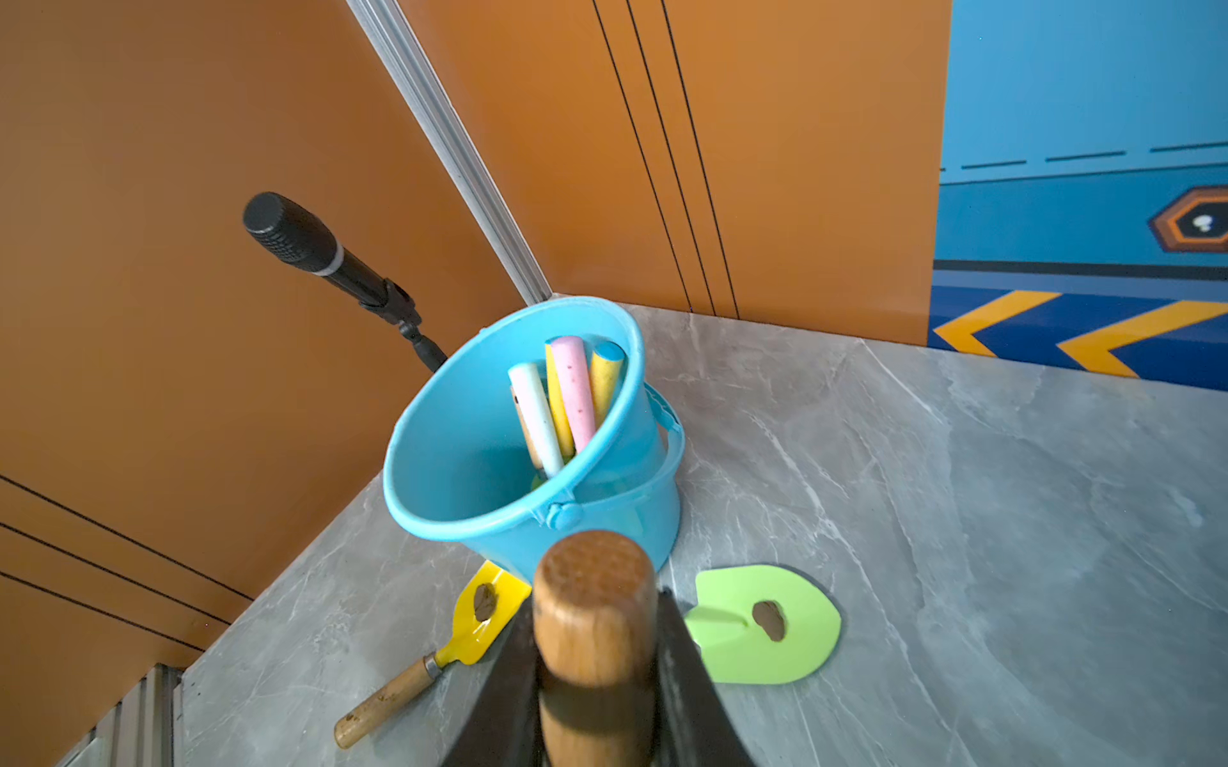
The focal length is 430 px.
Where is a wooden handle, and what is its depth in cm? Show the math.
Position in the image: (595, 584)
Edges: (538, 649), (654, 649)
Size in the image = 654 - 538 = 116 px
True size ≈ 1.8 cm
Distance = focal length · true size / size in the image = 430 · 1.8 / 116 = 6.7 cm
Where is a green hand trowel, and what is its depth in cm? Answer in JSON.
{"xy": [761, 621], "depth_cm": 30.6}
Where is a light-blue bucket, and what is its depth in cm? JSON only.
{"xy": [458, 467], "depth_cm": 37.2}
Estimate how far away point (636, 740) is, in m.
0.068
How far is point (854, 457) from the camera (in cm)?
36.3
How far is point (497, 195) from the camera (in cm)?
72.0
